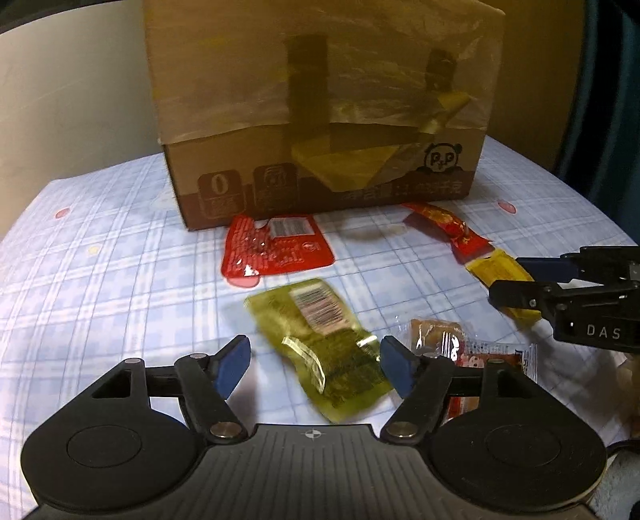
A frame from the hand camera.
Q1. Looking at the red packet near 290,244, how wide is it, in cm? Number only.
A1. 8

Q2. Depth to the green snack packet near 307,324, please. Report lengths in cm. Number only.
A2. 16

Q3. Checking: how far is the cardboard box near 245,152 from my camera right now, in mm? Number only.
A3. 206

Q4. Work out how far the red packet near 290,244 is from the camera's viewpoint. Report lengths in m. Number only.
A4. 0.22

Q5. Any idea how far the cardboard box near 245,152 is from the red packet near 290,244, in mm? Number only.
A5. 77

